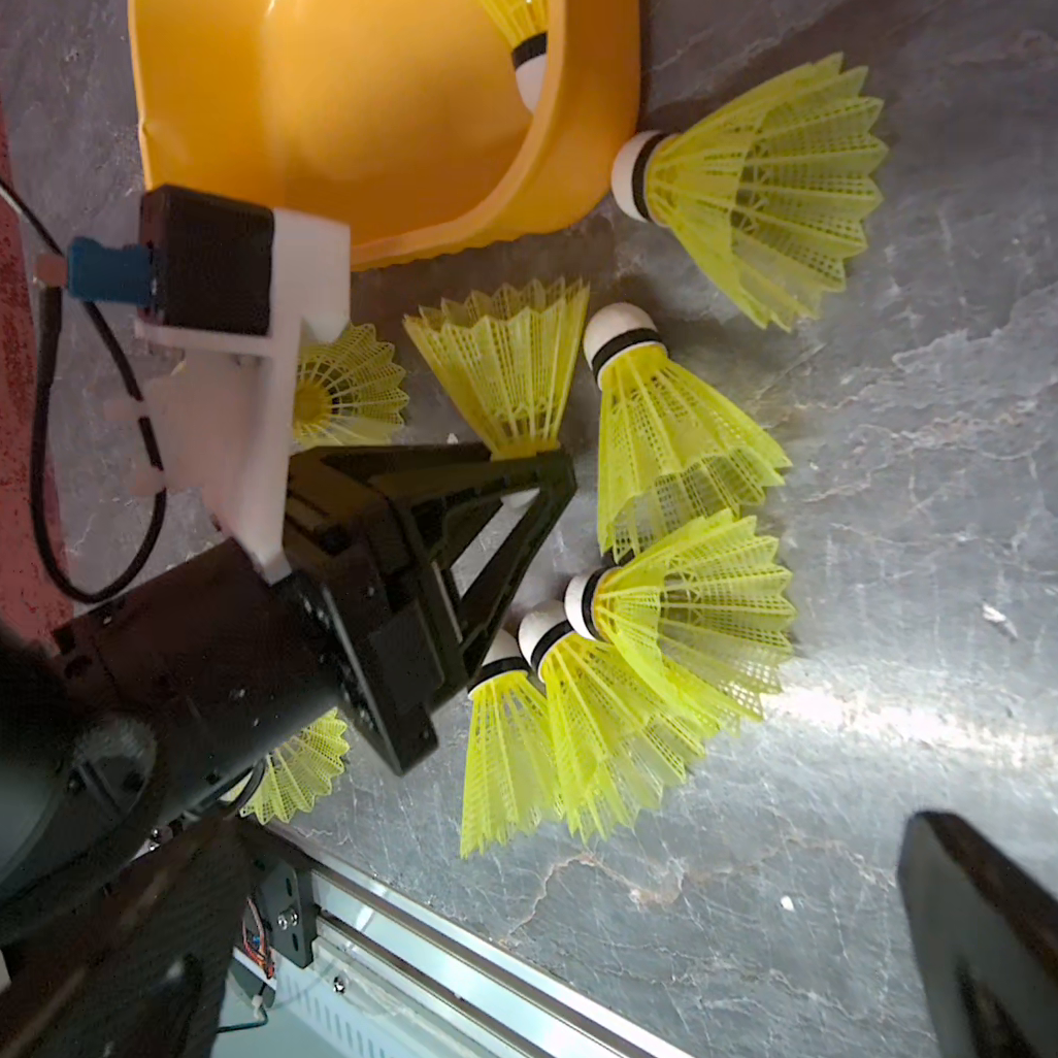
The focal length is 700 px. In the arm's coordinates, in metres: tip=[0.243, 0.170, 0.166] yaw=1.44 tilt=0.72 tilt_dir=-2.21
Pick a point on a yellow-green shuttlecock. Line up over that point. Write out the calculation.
Yellow-green shuttlecock: pixel (763, 192)
Where the gripper would land: (876, 583)
Offset right in the picture: about -0.037 m
Offset up in the picture: about 0.113 m
Picture right, in the arm's axes = (cos(yaw), sin(yaw)) = (cos(1.44), sin(1.44)) = (0.130, 0.991)
Picture up, in the arm's axes = (-sin(yaw), cos(yaw)) = (-0.991, 0.130)
Move = offset right * picture right + offset up * picture up = -0.037 * (0.130, 0.991) + 0.113 * (-0.991, 0.130) = (-0.117, -0.022) m
Goal = tip + move = (0.243, 0.170) + (-0.117, -0.022) = (0.126, 0.148) m
Length of the move = sqrt((-0.117)^2 + (-0.022)^2) = 0.119 m
Lined up before the move (within 0.02 m)? 0.119 >= 0.02, so no
